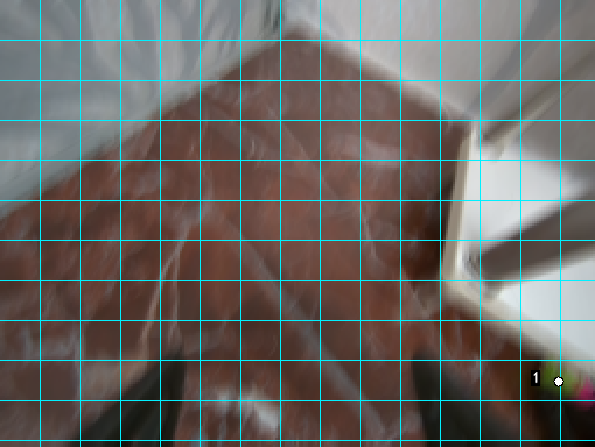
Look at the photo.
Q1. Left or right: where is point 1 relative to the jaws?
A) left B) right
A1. B)

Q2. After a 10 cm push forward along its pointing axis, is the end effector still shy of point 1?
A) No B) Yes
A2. A)

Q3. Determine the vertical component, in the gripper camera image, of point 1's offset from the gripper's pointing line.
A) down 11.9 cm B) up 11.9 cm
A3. A)

